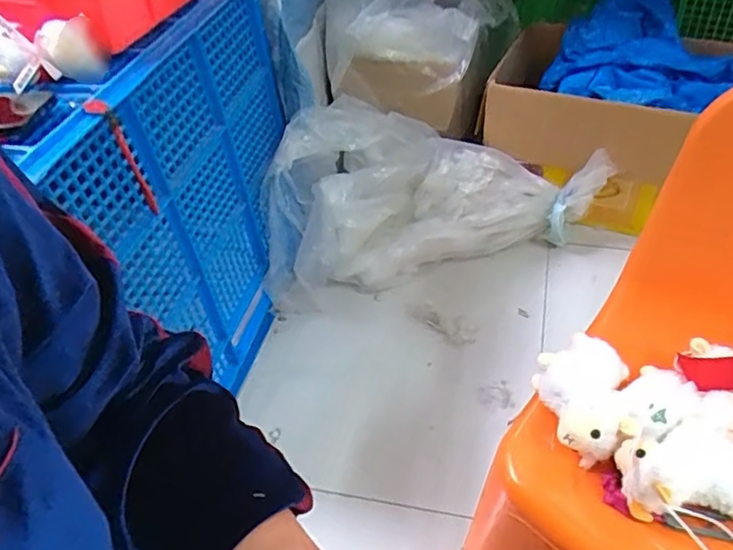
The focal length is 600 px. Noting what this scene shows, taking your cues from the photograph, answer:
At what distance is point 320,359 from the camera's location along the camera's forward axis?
1.063m

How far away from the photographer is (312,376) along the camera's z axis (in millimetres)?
1048

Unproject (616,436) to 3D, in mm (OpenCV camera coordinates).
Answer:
(214, 138, 496)

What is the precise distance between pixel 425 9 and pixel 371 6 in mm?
128

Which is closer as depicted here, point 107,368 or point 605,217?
point 107,368

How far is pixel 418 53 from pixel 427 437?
697 mm

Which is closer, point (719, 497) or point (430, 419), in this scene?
point (719, 497)

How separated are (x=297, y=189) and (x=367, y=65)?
0.276 meters

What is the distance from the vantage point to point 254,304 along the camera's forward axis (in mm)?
1096

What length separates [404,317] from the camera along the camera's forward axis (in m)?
1.074

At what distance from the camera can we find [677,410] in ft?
1.682

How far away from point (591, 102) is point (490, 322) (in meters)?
0.421

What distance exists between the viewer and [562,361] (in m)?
0.551

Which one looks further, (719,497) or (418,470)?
(418,470)

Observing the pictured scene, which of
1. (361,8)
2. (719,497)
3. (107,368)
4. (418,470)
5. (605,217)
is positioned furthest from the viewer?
(605,217)

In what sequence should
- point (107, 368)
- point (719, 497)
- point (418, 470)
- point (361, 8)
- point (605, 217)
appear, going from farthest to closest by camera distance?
1. point (605, 217)
2. point (361, 8)
3. point (418, 470)
4. point (719, 497)
5. point (107, 368)

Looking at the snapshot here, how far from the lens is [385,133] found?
108.7 centimetres

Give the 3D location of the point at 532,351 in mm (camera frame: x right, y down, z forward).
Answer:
(285, 131, 1003)

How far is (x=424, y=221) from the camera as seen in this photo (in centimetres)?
108.7

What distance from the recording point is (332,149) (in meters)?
1.042

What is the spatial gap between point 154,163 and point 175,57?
16.2 cm

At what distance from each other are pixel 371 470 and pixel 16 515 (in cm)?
72.3

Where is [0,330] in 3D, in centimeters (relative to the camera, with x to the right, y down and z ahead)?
(-14.4, 2.2, 24.8)
